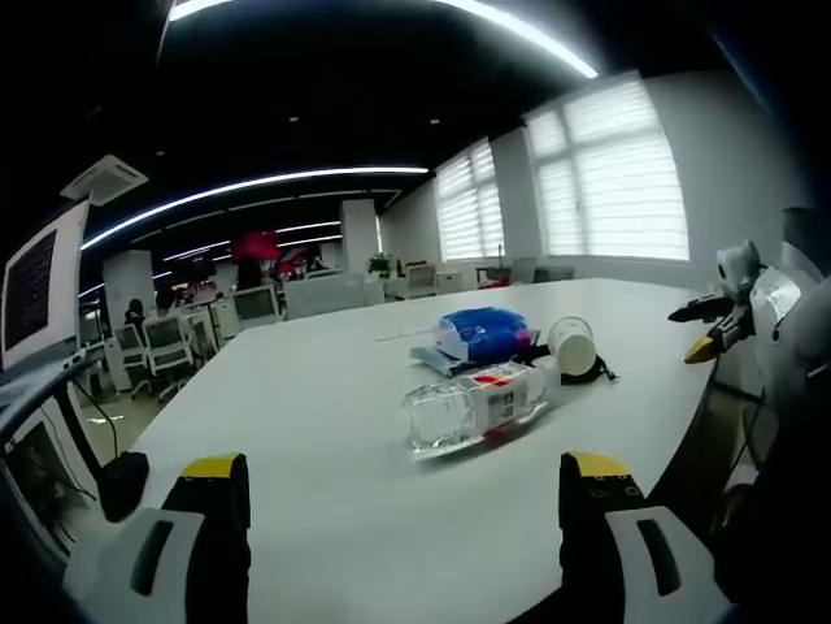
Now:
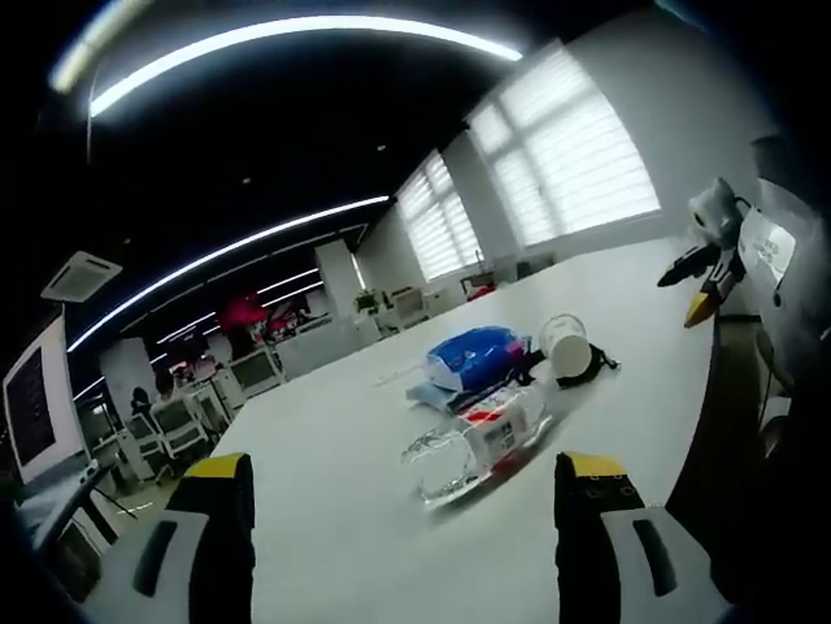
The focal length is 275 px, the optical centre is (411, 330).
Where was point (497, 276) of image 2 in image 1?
[514, 274]
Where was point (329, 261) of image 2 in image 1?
[353, 218]
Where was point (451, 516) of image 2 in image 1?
[437, 470]
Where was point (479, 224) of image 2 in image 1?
[509, 220]
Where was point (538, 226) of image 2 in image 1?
[565, 239]
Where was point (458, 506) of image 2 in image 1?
[449, 460]
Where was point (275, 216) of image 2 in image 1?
[312, 161]
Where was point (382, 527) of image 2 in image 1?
[366, 468]
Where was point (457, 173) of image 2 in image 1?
[501, 166]
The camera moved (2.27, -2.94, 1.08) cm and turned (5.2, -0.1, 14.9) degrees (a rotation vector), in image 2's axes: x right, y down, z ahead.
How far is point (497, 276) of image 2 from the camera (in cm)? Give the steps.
Match in image 1: (514, 274)
Lens distortion: small
With the camera's turn undone = (514, 274) rotated by (-5.2, 0.1, -14.9) degrees = (498, 275)
Shift in x = 498 - 497 = 1 px, too small to triangulate
Depth: about 272.2 cm
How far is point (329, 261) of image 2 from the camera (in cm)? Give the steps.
Match in image 1: (353, 218)
Lens distortion: too large to triangulate
Depth: about 531.3 cm
